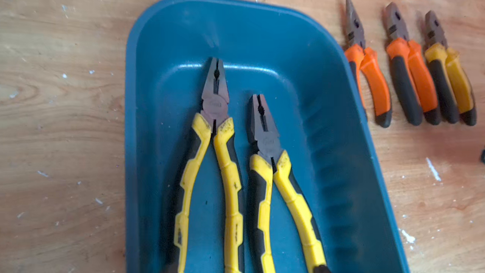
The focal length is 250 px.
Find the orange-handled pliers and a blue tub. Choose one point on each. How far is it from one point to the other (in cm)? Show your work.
Orange-handled pliers: pixel (359, 55), depth: about 28.5 cm
Blue tub: pixel (283, 58), depth: about 24.1 cm
Offset across the image: about 9.3 cm
Depth offset = 28.5 - 24.1 = 4.4 cm
Straight-line distance = sqrt(offset across the image^2 + depth offset^2) = sqrt(9.3^2 + 4.4^2) = 10.3 cm
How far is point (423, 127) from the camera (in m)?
0.31
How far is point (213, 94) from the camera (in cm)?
20.9
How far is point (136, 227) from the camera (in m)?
0.12
